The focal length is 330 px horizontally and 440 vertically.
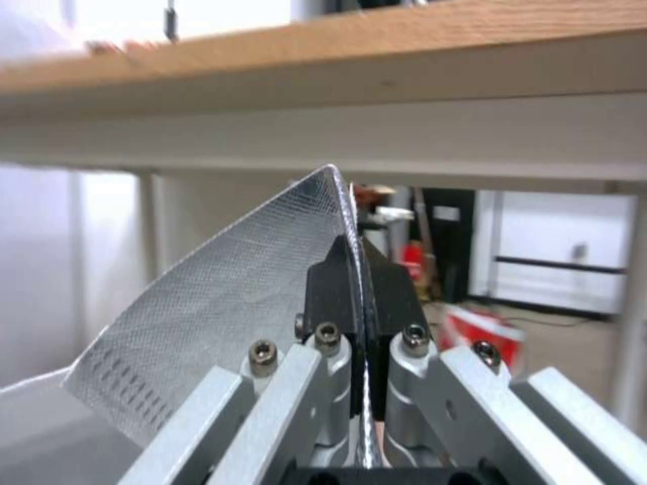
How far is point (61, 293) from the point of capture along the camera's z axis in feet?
4.18

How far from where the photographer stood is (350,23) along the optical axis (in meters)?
0.21

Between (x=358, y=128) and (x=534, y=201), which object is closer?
(x=358, y=128)

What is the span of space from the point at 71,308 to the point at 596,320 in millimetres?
3433

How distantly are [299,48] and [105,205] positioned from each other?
1.30 metres

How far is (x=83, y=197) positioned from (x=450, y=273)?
2.58 metres

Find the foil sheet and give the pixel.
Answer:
[222,304]

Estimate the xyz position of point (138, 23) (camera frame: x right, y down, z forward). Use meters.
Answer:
(-0.650, -0.587, 1.134)

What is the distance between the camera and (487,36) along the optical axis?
183 millimetres

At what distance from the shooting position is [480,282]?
2829mm

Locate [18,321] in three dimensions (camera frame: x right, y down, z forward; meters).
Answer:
(-1.077, 0.198, 1.147)

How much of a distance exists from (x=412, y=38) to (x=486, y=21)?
1.59 inches

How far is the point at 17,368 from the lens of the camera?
115.7cm

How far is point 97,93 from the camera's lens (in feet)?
1.04

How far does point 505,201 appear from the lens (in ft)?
8.80

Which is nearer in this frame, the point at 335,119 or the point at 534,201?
the point at 335,119

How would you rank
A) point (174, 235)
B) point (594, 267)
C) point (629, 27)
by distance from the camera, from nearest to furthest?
point (629, 27) → point (174, 235) → point (594, 267)

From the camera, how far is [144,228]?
1.07 metres
